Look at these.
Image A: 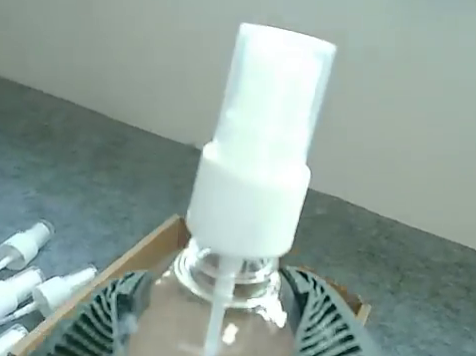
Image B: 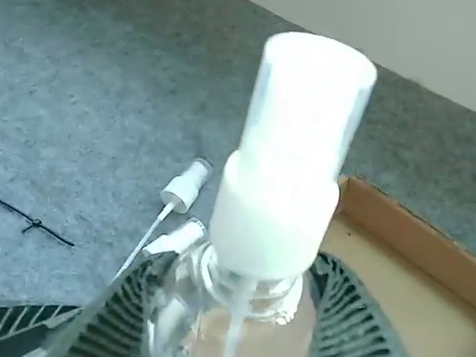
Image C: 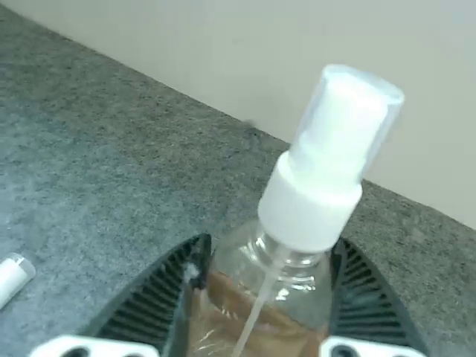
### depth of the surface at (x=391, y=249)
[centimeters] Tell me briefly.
Depth: 22.7 cm.

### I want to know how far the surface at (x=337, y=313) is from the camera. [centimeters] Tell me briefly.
It's 8.3 cm away.

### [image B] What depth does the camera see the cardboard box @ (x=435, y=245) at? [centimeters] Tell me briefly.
Looks like 26.9 cm.

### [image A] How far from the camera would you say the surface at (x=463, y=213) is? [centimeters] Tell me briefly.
The surface at (x=463, y=213) sits about 41.8 cm away.

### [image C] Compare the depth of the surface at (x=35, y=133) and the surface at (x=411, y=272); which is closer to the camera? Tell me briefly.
The nearer one is the surface at (x=411, y=272).

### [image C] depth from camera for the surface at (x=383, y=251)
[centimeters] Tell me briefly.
Approximately 22.5 cm.

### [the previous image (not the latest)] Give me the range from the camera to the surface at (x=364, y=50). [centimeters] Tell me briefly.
About 41.2 cm.

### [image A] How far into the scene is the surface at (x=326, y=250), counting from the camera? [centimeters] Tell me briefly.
It's roughly 39.3 cm from the lens.

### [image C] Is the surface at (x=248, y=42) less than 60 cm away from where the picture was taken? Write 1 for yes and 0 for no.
1

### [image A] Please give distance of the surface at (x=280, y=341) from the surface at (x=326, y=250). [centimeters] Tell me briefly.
Around 30.6 cm.

